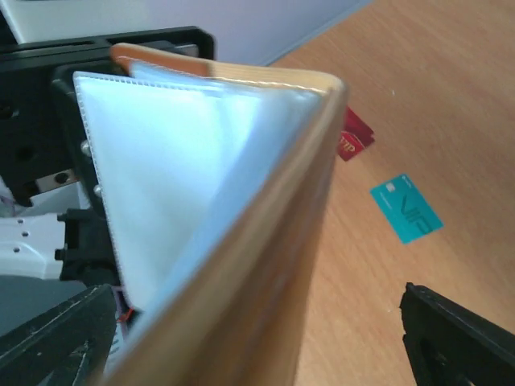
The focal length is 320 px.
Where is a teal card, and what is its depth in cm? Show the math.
Pixel: (408, 212)
Opposite edges: (389, 181), (423, 235)
Apparent size = √((423 − 389)² + (235 − 181)²) = 64 px
Actual size ≈ 8.2 cm
Distance = focal length × actual size / apparent size = 320 × 8.2 / 64 = 41.0 cm
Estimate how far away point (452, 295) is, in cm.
34.3
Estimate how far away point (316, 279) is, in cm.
39.9
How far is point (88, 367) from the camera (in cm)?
8.2
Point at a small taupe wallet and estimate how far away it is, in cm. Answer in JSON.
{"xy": [213, 152], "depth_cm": 8.9}
